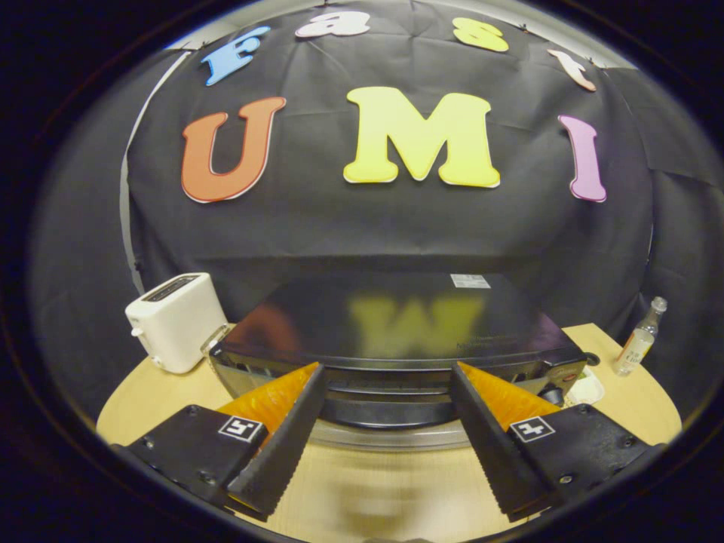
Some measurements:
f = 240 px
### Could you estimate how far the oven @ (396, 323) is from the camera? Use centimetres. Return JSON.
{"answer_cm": 22.3}

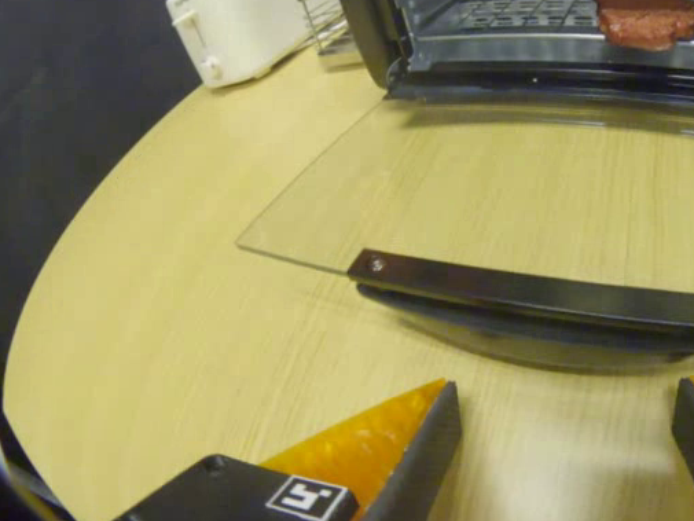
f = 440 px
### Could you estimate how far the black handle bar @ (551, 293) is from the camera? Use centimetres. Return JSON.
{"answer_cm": 12.5}

